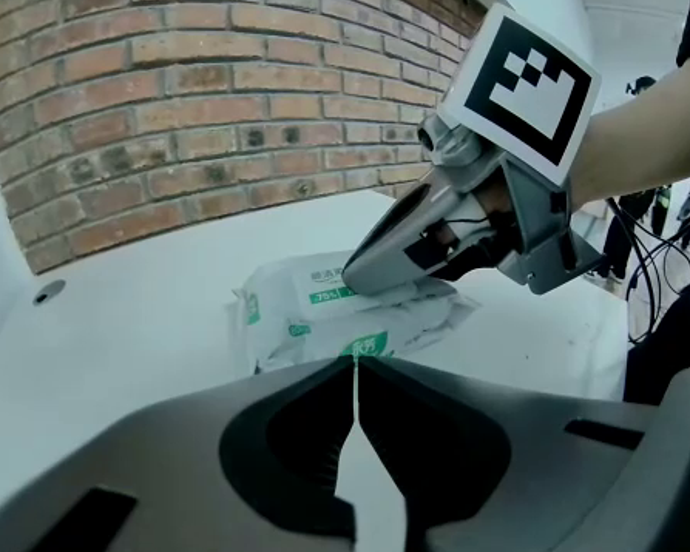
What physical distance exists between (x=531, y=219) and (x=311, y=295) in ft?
0.490

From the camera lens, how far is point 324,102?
43.0 centimetres

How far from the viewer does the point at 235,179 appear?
41.7 cm

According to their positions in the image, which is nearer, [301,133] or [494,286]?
[494,286]

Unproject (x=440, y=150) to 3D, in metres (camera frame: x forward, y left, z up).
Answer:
(0.126, -0.060, 0.078)

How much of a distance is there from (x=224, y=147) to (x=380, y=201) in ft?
1.178

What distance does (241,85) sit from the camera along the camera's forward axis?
328 mm

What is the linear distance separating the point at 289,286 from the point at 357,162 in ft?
1.595

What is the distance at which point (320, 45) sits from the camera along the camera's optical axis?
35.2 cm

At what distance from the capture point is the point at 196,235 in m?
0.382

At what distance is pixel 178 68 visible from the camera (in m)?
0.255

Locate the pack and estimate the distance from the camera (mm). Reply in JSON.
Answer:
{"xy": [301, 321], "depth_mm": 160}

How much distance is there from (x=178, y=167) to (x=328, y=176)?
1.068 ft

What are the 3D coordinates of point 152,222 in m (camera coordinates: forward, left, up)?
(0.362, 0.363, 0.091)

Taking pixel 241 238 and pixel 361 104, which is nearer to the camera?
pixel 241 238

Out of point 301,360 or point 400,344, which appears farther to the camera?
point 400,344

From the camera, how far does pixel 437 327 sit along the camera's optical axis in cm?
19.7

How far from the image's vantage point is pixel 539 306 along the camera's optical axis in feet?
0.750
